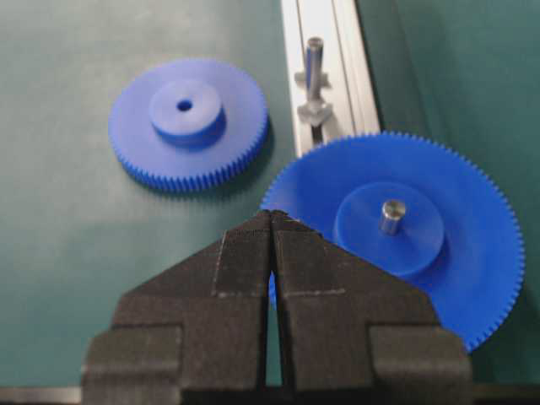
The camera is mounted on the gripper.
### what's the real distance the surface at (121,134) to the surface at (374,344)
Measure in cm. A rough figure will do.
34cm

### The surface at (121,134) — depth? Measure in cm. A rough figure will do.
39cm

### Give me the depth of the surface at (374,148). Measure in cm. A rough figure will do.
34cm

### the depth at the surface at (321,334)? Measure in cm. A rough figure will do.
8cm

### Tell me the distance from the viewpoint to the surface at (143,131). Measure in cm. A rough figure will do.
39cm

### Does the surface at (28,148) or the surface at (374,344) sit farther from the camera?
the surface at (28,148)

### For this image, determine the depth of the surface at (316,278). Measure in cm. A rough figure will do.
10cm

